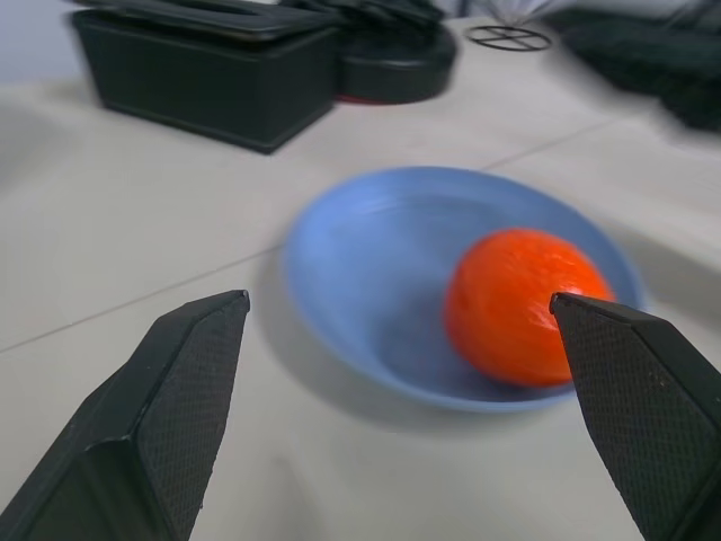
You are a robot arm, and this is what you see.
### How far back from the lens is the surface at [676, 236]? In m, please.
About 0.318 m

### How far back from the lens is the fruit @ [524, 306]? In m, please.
About 0.175 m

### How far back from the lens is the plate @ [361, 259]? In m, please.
About 0.267 m

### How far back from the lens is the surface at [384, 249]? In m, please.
About 0.276 m

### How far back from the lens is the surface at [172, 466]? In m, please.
About 0.065 m

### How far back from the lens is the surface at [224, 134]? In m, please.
About 0.377 m

